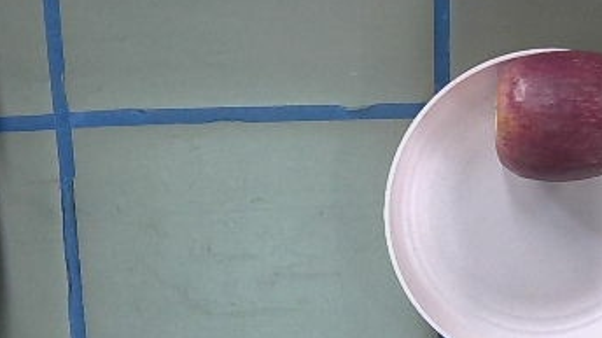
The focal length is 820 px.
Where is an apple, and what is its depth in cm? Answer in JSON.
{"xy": [562, 97], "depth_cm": 43.6}
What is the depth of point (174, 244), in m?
0.53
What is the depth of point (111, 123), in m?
0.51
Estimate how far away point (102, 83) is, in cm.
51.1
